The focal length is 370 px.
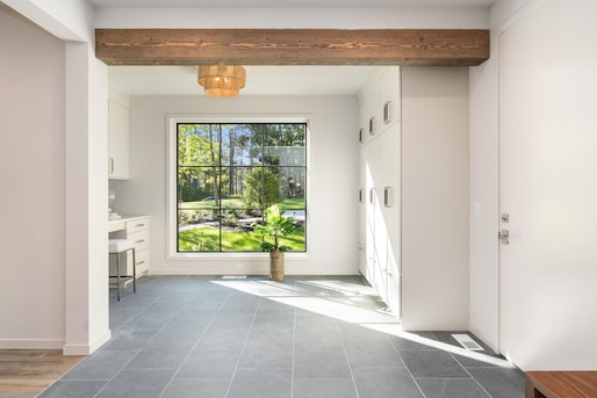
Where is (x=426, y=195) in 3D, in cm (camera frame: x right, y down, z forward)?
(117, -3, 340)

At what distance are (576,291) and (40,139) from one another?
391cm

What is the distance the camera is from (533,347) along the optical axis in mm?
2511

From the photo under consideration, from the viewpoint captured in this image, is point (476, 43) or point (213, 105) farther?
point (213, 105)

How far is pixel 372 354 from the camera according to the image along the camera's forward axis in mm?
2979

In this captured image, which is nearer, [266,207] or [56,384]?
[56,384]

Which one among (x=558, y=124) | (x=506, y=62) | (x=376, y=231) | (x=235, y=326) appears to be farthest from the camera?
(x=376, y=231)

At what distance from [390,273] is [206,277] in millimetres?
2918

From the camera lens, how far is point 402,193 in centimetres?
341

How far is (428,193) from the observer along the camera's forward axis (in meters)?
3.40

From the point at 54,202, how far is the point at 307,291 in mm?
3006

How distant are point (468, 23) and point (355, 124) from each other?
9.06 ft

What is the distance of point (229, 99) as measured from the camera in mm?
5775

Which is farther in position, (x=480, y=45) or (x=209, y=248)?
(x=209, y=248)

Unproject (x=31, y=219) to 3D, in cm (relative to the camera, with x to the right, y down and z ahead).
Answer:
(-217, 17, 305)

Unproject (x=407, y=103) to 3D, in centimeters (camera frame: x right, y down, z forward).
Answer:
(99, -87, 338)

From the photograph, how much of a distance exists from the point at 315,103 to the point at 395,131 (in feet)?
7.85

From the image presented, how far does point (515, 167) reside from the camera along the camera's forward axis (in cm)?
268

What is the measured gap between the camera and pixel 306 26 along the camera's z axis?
10.0 feet

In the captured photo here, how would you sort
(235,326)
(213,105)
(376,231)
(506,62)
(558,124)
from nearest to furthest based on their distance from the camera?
(558,124), (506,62), (235,326), (376,231), (213,105)

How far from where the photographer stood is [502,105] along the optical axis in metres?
2.85

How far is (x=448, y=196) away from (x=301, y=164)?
9.94 ft

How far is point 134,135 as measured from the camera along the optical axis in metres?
5.83
